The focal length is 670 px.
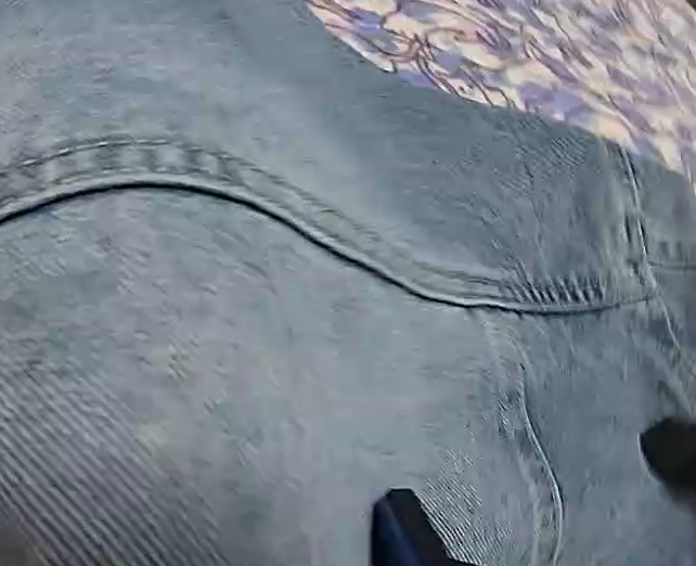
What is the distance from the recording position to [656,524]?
186 millimetres

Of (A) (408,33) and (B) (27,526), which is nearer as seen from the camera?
(B) (27,526)

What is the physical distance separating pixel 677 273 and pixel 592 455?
0.09 m

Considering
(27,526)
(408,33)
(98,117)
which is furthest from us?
(408,33)

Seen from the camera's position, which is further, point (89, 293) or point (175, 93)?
point (175, 93)

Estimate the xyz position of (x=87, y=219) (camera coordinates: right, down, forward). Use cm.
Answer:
(-3.6, -0.9, 8.9)

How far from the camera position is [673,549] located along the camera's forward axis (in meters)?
0.18

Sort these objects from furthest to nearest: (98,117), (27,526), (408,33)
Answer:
(408,33) > (98,117) > (27,526)

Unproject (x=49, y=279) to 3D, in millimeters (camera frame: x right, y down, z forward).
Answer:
(-39, -1, 82)

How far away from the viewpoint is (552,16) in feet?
2.30

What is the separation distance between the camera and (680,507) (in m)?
0.19

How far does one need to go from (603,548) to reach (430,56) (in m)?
0.45

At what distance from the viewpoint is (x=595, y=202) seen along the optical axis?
0.25 metres

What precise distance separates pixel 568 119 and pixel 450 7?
0.16 meters

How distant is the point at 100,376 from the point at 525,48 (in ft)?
2.09

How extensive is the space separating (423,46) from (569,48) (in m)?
0.22

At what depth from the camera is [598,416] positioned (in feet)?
0.64

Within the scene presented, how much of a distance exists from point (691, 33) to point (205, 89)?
996 mm

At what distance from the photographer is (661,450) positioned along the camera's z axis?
0.20 metres

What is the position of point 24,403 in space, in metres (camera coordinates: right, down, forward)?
(-0.038, 0.014, 0.072)

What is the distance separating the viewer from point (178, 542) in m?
0.07

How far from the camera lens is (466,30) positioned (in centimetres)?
59.7
